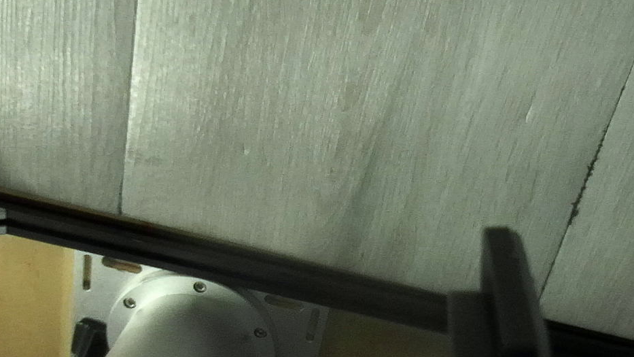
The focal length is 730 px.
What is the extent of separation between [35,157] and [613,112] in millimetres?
387

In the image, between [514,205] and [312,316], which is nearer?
[514,205]

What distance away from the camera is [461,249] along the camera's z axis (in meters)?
0.510

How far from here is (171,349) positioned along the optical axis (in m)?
0.467

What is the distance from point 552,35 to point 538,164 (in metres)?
0.085

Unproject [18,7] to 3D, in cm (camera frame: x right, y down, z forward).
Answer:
(-18.0, -10.3, 49.6)

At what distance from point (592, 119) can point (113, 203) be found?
33.2 cm

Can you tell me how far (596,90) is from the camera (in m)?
0.452

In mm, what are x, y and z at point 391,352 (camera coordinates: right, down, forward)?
(57, 134, 554)

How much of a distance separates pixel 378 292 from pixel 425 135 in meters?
0.119

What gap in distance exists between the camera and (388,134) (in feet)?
1.596

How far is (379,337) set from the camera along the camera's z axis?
0.551m

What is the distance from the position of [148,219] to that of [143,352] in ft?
0.366

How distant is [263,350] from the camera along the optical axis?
1.857 feet

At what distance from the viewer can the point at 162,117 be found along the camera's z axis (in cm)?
50.9

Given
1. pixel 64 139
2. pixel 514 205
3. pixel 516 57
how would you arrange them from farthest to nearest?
pixel 64 139 → pixel 514 205 → pixel 516 57

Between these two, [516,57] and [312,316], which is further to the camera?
[312,316]

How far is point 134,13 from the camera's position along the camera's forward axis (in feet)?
1.592

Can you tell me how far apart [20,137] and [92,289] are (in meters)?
0.119

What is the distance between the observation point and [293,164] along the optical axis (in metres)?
0.507

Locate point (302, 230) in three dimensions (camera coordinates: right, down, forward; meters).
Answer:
(-0.010, 0.037, 0.525)

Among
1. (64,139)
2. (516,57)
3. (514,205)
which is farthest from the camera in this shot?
(64,139)

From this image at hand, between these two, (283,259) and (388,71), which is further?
(283,259)
